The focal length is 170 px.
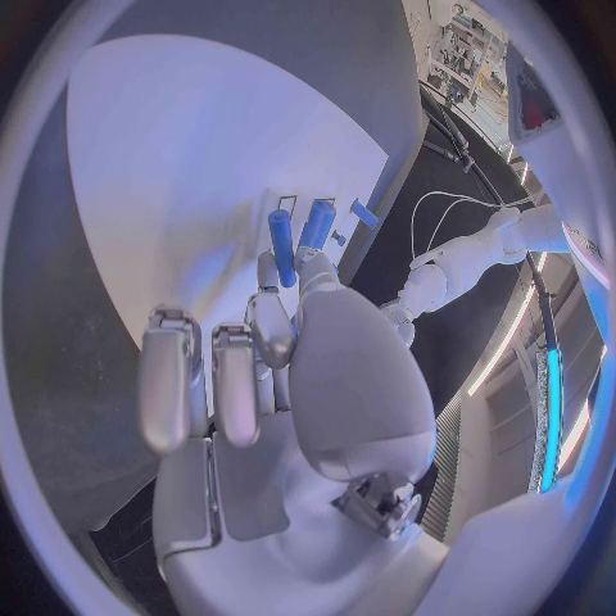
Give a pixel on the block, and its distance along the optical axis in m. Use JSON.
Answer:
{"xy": [317, 222], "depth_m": 0.148}

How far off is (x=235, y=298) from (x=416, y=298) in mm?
354

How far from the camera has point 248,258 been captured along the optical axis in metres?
0.143

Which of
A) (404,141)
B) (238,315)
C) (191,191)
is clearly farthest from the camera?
(404,141)

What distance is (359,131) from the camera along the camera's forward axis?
0.151 meters

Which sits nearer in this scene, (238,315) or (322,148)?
(322,148)

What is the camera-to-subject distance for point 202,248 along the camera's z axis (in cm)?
9.9

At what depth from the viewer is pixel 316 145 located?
0.121 meters

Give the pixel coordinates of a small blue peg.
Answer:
(281, 245)

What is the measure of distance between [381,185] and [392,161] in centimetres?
5.1

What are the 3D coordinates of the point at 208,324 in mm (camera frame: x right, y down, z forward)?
(-86, 13, 146)

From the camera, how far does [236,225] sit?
0.368ft

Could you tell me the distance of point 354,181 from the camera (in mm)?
212

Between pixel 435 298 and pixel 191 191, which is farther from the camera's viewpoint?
pixel 435 298

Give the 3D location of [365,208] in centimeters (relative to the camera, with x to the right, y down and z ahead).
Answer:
(9.3, -11.6, 23.2)

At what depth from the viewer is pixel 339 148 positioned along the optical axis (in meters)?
0.144

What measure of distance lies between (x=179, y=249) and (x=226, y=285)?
2.21 inches

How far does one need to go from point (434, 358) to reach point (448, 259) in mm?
842

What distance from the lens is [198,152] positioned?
0.063 meters
